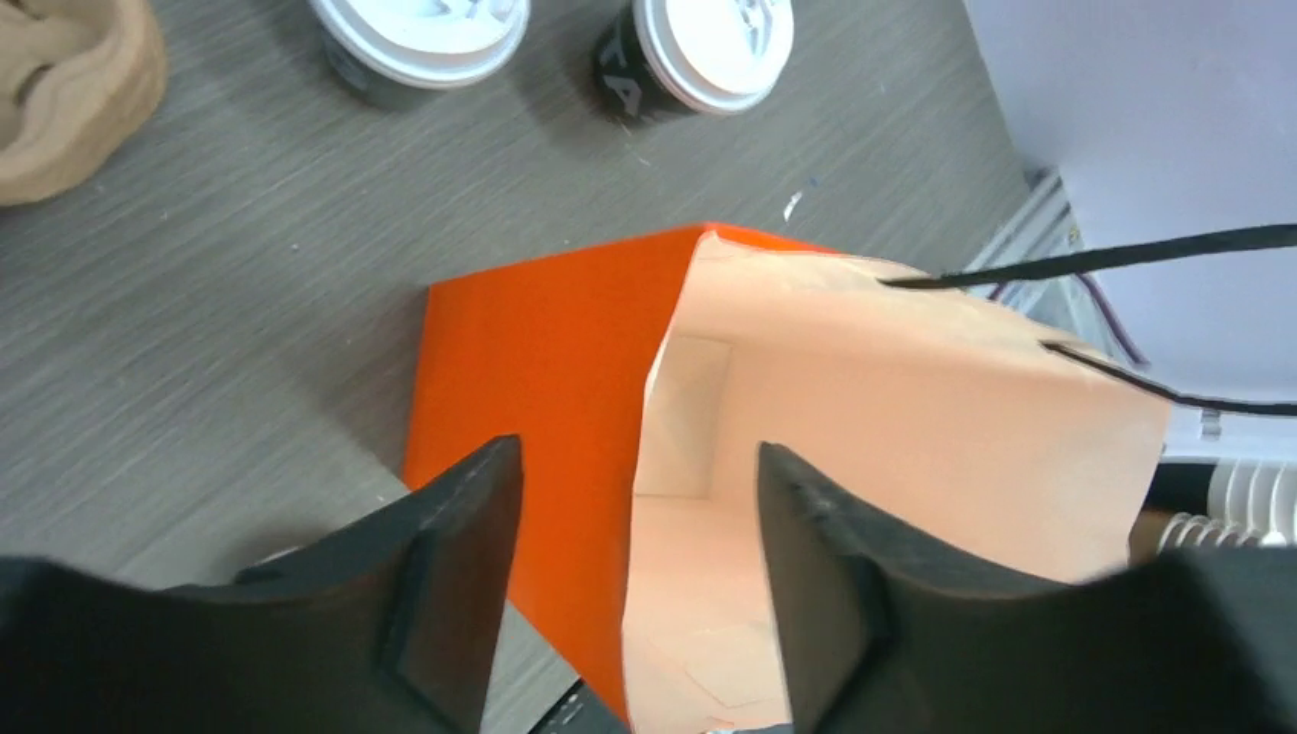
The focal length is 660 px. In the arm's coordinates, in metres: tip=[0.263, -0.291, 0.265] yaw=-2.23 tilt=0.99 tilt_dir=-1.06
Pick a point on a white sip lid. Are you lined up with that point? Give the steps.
White sip lid: at (435, 42)
Spot straight below the gripper: (446, 413)
Gap right in the image ≈ -0.014 m
Gap up in the image ≈ 0.149 m
Image right, in the arm's axes = (cos(yaw), sin(yaw)) = (cos(-2.23), sin(-2.23)) = (-0.612, -0.790)
Image up, in the arm's axes = (-sin(yaw), cos(yaw)) = (0.790, -0.612)
Move = gap right × image right + gap up × image up = -0.014 × (-0.612, -0.790) + 0.149 × (0.790, -0.612) = (0.126, -0.080) m
New position = tip + move = (0.263, -0.291) + (0.126, -0.080) = (0.389, -0.371) m
Length of the move = √(0.126² + (-0.080)²) = 0.149 m
Lined up (within 0.02 m)? 0.149 ≥ 0.02, so no
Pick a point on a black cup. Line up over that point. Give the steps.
Black cup: at (637, 98)
Spot straight below the gripper: (446, 413)
Gap right in the image ≈ 0.110 m
Gap up in the image ≈ 0.173 m
Image right, in the arm's axes = (cos(yaw), sin(yaw)) = (cos(-2.23), sin(-2.23)) = (-0.612, -0.790)
Image up, in the arm's axes = (-sin(yaw), cos(yaw)) = (0.790, -0.612)
Move = gap right × image right + gap up × image up = 0.110 × (-0.612, -0.790) + 0.173 × (0.790, -0.612) = (0.069, -0.193) m
New position = tip + move = (0.263, -0.291) + (0.069, -0.193) = (0.332, -0.484) m
Length of the move = √(0.069² + (-0.193)²) = 0.205 m
Lined up before the move (within 0.02 m)? 0.205 ≥ 0.02, so no
